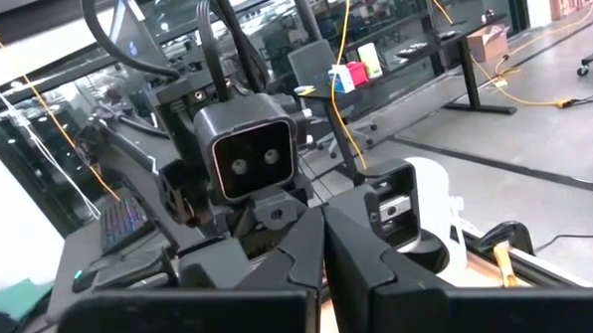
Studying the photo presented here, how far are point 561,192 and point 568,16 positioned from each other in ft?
12.894

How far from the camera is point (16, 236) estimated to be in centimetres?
287.1

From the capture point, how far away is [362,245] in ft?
0.247

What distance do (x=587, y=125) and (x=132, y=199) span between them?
2687mm

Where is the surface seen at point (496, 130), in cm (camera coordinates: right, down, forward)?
(156.5, -28.0, 249.7)

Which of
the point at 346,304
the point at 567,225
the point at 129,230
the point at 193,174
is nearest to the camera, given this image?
the point at 346,304

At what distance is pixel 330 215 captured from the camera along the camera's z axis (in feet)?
0.317

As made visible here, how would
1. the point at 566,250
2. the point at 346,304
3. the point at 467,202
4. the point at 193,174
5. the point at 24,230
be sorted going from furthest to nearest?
1. the point at 24,230
2. the point at 467,202
3. the point at 566,250
4. the point at 193,174
5. the point at 346,304

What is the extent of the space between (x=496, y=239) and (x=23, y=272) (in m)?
3.780

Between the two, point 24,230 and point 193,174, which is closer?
point 193,174

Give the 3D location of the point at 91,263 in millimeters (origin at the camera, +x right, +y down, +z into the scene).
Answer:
(-523, 248, 812)

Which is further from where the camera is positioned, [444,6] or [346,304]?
[444,6]

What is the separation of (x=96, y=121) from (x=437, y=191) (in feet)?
1.505

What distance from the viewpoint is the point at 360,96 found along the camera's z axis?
2.306 meters

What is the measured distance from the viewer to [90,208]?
324.0cm

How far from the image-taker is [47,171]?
9.957ft

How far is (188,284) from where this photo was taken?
0.478 ft

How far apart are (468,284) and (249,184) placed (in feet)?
1.376

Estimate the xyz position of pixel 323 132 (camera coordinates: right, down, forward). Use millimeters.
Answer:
(299, -371, 3526)

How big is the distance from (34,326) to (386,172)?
3.293 m

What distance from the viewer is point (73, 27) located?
2915 mm

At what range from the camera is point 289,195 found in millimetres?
188
